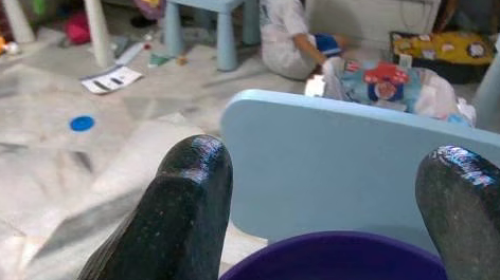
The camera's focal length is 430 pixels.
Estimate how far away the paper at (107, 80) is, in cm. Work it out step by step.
Physical span ≈ 17.1 cm
Edges: (88, 88), (134, 71)
Span in pixels = √((134 − 88)² + (88 − 71)²) = 49 px
Depth = focal length × physical span / span in pixels = 430 × 17.1 / 49 = 150.1 cm
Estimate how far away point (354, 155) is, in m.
0.452
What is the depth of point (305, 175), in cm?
47.6
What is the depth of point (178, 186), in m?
0.072
